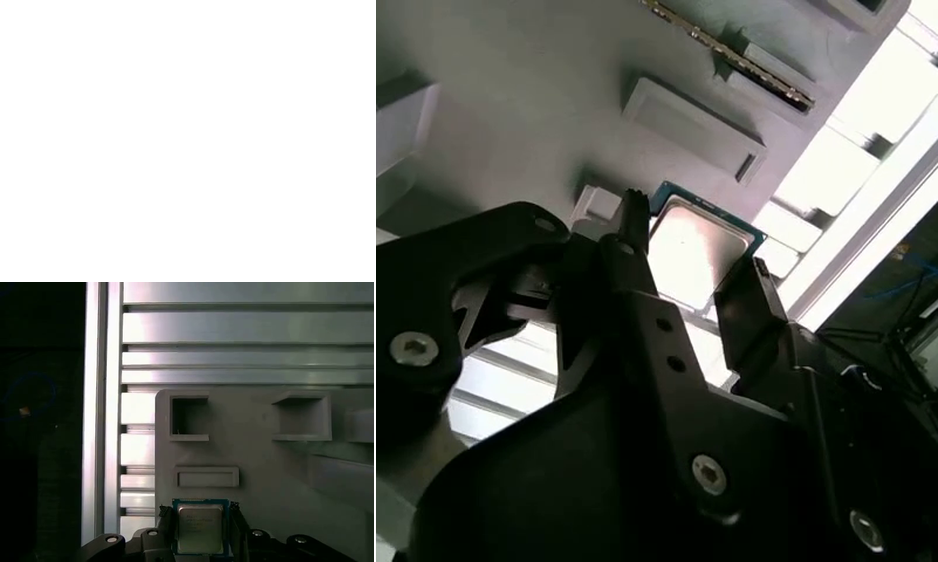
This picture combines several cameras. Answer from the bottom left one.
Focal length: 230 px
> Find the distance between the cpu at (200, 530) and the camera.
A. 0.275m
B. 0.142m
B
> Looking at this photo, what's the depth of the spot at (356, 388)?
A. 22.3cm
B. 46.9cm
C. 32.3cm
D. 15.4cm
A
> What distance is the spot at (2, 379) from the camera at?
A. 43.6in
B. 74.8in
A
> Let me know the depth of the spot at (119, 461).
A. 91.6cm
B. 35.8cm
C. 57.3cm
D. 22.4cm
D
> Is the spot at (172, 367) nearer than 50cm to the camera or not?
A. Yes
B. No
A
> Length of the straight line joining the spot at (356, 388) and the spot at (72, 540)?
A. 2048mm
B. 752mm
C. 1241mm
C
